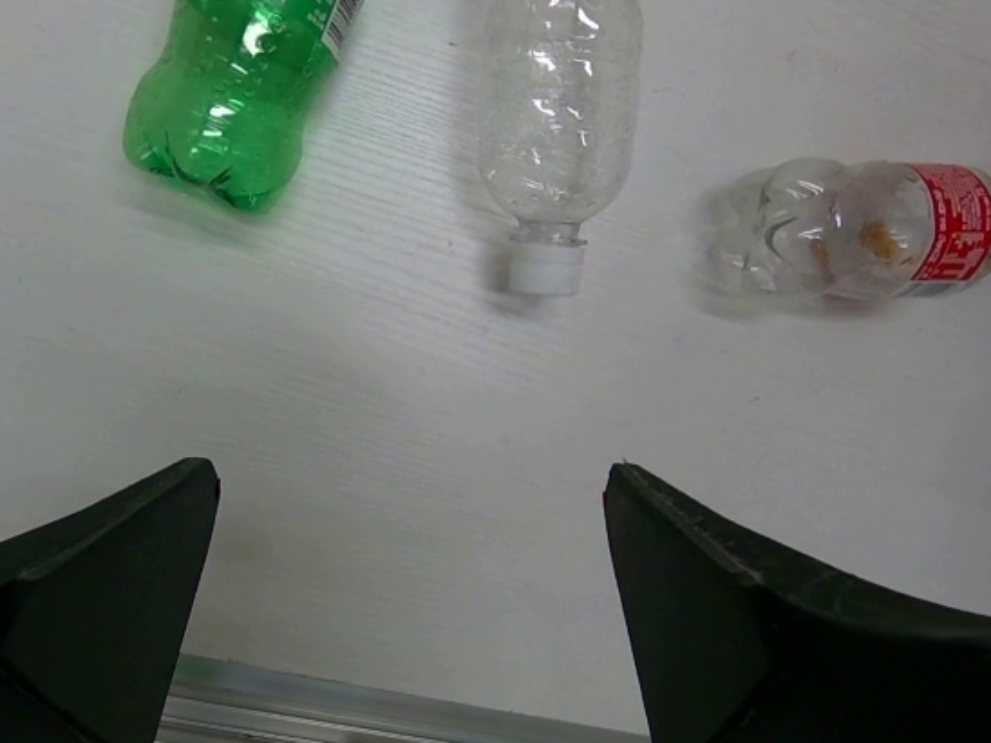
**Question:** If a grasp were aimed at the exact centre of this view, on which side of the gripper would the red-label bottle located at (854, 228) be, right or left?
A: right
B: left
**Answer:** A

**Question:** Which way should the wrist shift in the image, right or left, to go from hovering above the red-label bottle located at (854, 228) to hovering above the green bottle located at (239, 84)?
A: left
B: right
**Answer:** A

**Question:** If the camera pans left, does the green bottle located at (239, 84) leave the frame earlier or later than whatever is at the centre right now?
A: earlier
B: later
**Answer:** B

**Question:** If paint floods the photo upward from the bottom, does the green bottle located at (239, 84) stay clear of it longer than the red-label bottle located at (854, 228)?
A: yes
B: no
**Answer:** A

